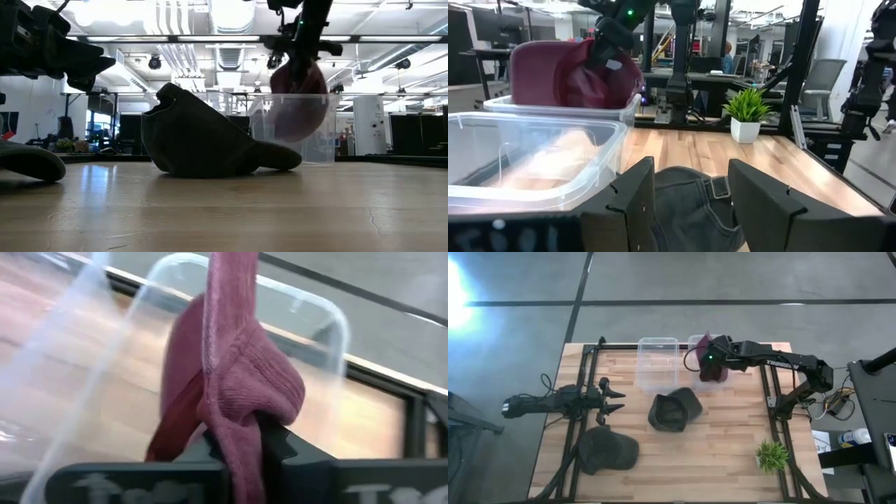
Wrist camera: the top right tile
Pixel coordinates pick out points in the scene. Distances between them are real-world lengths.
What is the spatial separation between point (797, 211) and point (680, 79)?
65.8cm

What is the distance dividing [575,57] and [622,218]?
0.458 metres

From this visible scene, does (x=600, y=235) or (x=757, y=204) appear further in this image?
(x=757, y=204)

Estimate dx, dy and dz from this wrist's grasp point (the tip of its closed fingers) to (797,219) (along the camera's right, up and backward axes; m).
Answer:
(0.022, -0.005, 0.051)

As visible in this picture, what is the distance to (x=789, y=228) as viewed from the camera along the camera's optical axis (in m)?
0.063

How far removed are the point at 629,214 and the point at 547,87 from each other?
48.5 centimetres

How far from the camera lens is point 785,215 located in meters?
0.064

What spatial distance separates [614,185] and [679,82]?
25.41 inches

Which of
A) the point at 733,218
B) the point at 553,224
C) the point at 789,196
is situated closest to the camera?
the point at 553,224

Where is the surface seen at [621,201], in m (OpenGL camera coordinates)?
(-0.015, -0.021, -0.065)

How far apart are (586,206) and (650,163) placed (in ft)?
0.128

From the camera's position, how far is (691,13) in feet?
2.074

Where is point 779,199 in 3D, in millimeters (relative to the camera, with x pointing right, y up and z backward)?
(32, -22, -68)

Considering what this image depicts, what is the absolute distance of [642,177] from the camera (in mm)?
82

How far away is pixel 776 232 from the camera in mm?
68

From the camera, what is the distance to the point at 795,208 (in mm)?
63

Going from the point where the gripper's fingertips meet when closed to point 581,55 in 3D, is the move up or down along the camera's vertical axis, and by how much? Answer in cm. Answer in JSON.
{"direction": "up", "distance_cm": 16.2}

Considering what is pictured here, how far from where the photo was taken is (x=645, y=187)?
3.30 inches

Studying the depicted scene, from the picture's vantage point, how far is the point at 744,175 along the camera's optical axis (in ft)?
0.292

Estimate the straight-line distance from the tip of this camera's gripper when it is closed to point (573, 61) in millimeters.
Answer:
428

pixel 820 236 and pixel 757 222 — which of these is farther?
pixel 757 222

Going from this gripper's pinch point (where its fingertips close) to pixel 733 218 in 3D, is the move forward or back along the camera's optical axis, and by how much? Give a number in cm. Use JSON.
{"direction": "forward", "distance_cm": 23.8}

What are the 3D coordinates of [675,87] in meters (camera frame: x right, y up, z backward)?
(0.004, 0.125, -0.707)

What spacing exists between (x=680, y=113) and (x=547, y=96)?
417 millimetres

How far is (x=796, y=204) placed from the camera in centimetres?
6.5

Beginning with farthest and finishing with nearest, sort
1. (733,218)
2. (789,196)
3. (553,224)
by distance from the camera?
(733,218)
(789,196)
(553,224)

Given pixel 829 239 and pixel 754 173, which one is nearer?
pixel 829 239
